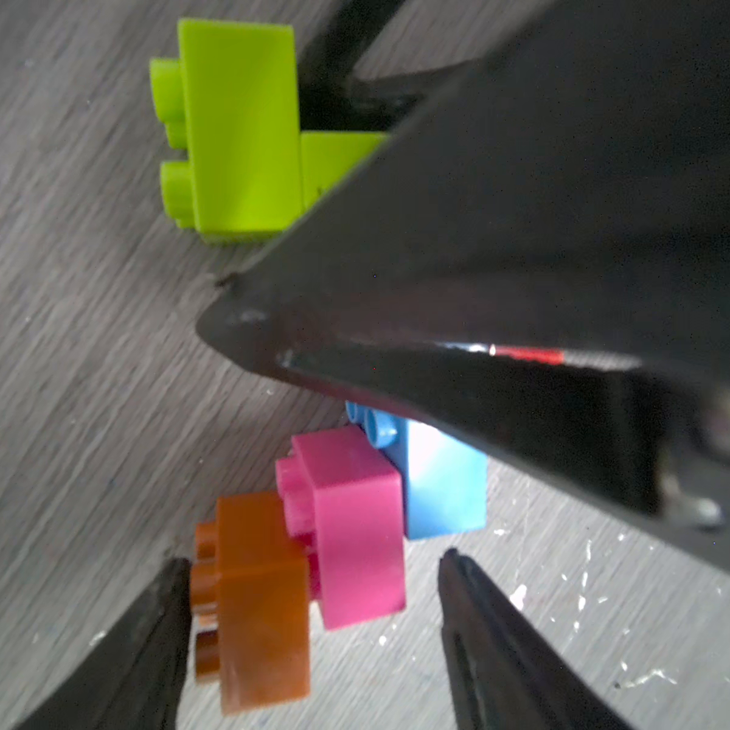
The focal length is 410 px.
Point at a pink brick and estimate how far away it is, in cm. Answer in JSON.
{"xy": [350, 525], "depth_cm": 8.2}
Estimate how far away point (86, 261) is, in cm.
9.4
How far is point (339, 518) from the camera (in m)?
0.082
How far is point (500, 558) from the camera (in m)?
0.133
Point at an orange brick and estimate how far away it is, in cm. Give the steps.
Location: (262, 606)
Endpoints: (192, 606), (311, 599)
Size in pixels = √((311 − 192)² + (606 − 599)²) = 119 px
True size ≈ 2.4 cm
Depth = focal length × true size / size in pixels = 410 × 2.4 / 119 = 8.3 cm
